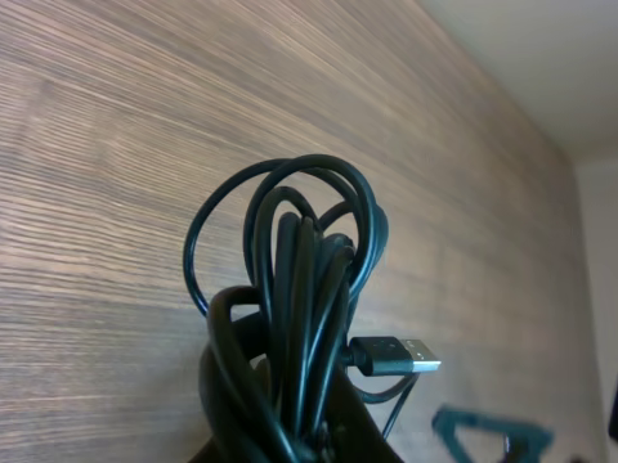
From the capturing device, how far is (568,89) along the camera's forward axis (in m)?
0.65

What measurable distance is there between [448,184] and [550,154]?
414 mm

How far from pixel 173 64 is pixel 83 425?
20.3cm

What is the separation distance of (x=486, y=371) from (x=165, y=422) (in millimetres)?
382

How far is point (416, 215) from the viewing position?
41.8 cm

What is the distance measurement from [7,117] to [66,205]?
0.05 meters

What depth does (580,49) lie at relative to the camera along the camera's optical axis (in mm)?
567

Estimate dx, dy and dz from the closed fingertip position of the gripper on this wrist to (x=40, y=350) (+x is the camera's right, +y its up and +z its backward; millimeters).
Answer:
(-118, -19, -88)

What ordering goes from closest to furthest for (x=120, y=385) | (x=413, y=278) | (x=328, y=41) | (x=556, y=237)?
(x=120, y=385)
(x=328, y=41)
(x=413, y=278)
(x=556, y=237)

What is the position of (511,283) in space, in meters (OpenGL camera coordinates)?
(0.271, -0.070, -0.560)

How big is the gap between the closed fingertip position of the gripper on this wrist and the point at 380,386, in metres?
0.27

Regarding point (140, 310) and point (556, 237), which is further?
point (556, 237)

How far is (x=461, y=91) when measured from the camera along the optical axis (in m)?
0.54

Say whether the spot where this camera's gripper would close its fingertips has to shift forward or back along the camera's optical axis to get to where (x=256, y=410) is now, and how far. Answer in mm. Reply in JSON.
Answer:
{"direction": "back", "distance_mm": 29}

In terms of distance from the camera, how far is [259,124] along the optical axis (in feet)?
0.96

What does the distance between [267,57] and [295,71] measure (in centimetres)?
2.8

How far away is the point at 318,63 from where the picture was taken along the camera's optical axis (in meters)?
0.35

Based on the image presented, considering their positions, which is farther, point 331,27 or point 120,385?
point 331,27

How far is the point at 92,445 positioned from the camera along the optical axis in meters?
0.19

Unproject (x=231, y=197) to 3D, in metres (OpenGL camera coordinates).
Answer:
(-0.050, 0.022, -0.267)

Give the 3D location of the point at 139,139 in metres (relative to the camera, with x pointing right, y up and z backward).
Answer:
(-0.094, 0.051, -0.231)

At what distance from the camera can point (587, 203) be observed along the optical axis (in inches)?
33.78

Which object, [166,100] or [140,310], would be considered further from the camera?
[166,100]

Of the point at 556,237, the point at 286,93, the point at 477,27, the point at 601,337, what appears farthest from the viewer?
the point at 601,337

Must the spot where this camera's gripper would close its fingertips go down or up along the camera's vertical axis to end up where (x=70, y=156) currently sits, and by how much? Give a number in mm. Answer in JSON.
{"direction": "up", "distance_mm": 71}

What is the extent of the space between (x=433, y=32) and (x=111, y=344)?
0.49 metres

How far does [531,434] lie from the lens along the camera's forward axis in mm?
269
